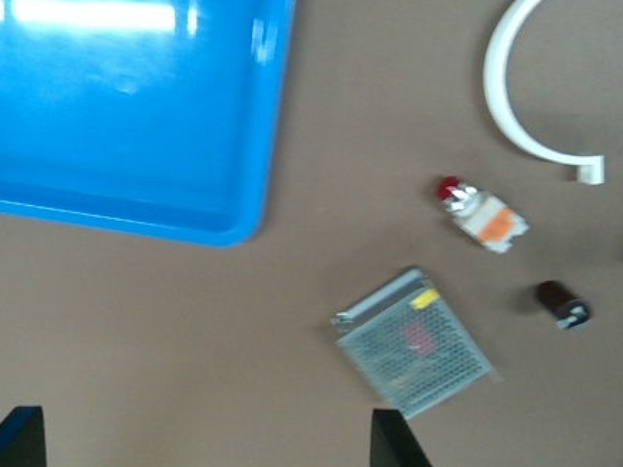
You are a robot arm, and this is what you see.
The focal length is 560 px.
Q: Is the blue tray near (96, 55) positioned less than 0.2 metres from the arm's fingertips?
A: no
